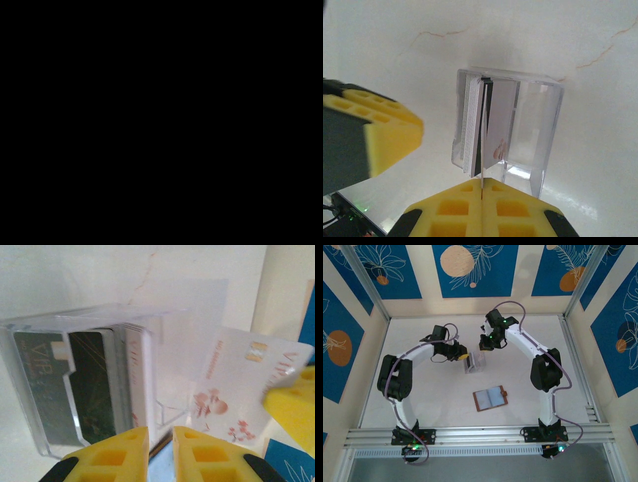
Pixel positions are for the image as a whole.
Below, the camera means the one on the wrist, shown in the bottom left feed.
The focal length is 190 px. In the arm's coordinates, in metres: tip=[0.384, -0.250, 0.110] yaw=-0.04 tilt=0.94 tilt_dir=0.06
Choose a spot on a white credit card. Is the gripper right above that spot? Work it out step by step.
White credit card: pixel (236, 388)
Spot straight below the gripper: (92, 400)
Error right in the image ≈ 0.059 m
Error up in the image ≈ 0.005 m
Image right, in the arm's axes = (cos(yaw), sin(yaw)) = (cos(-0.04), sin(-0.04)) = (0.999, -0.040)
Image up, in the arm's axes = (-sin(yaw), cos(yaw)) = (0.040, 0.999)
Move = error right × image right + error up × image up = 0.059 × (0.999, -0.040) + 0.005 × (0.040, 0.999) = (0.059, 0.003) m
Target = tip + move = (0.384, -0.250) + (0.059, 0.003) = (0.443, -0.247) m
Length of the move = √(0.059² + 0.003²) = 0.059 m
Lined up (within 0.02 m)? 0.059 ≥ 0.02, so no
